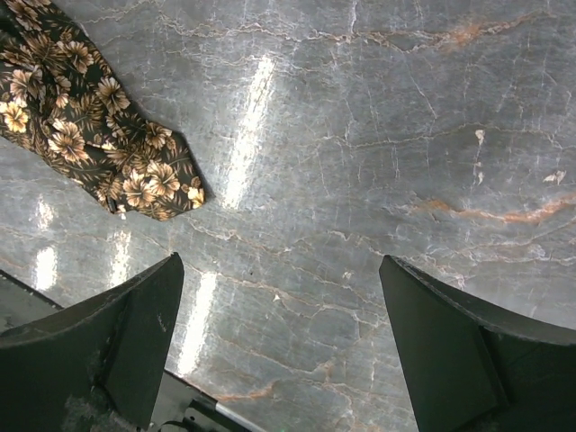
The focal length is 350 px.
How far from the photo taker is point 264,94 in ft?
0.784

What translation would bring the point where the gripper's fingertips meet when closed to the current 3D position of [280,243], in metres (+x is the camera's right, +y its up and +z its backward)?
(-0.003, 0.000, -0.124)

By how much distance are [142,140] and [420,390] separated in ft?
0.842

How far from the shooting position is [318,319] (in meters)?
0.284

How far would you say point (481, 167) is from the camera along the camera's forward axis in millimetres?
211

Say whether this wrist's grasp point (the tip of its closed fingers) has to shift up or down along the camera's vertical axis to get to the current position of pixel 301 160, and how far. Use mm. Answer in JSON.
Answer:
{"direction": "up", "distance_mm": 60}

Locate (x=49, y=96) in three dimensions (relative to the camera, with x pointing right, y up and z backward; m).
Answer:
(-0.176, 0.089, -0.259)

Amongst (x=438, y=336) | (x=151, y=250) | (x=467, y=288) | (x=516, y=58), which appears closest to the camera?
(x=438, y=336)

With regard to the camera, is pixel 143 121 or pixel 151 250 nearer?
pixel 143 121

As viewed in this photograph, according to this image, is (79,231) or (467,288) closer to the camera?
(467,288)

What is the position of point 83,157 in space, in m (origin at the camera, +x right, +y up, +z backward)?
(-0.160, 0.047, -0.275)

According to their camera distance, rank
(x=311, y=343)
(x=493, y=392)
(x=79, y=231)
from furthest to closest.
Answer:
(x=79, y=231), (x=311, y=343), (x=493, y=392)

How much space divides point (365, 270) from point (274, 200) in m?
0.085

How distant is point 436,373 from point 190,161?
226 millimetres

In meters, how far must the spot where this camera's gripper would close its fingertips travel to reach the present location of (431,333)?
0.067

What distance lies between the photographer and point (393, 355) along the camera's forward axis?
273mm

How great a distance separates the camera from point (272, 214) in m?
0.267

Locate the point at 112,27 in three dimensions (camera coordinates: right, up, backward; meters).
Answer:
(-0.129, 0.141, -0.259)

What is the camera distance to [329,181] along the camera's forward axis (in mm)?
244

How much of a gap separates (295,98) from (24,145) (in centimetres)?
25.3

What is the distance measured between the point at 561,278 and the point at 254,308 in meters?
0.219

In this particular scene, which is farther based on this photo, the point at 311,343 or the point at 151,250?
the point at 151,250

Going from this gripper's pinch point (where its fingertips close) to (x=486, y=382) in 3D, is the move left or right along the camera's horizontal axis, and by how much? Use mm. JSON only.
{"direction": "right", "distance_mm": 44}

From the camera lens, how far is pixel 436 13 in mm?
193

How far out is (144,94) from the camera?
269mm

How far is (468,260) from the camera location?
0.758 feet

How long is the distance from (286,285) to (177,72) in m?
0.181
